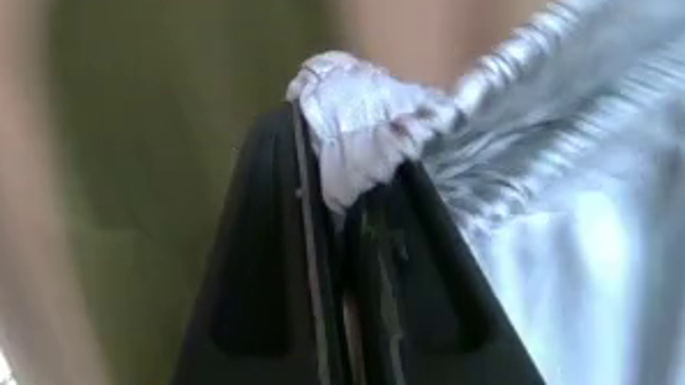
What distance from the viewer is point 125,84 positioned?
2.196 ft

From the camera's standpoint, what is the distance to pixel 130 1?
0.62 m

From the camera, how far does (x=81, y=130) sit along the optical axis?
2.221 feet

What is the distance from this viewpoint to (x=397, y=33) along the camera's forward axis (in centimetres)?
82.1

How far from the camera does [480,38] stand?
88.7 cm

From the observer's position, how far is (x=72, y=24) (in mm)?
609
